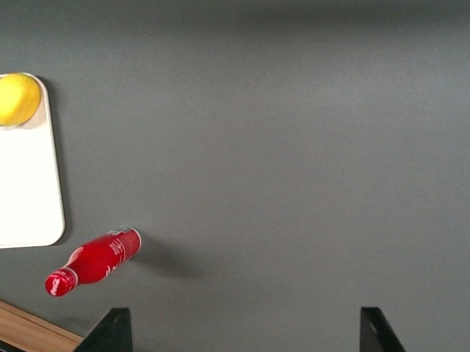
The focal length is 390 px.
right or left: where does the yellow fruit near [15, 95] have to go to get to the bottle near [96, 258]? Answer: Right
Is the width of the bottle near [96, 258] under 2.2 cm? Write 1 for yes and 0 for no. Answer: 0
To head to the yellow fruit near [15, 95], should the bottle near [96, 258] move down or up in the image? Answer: Up
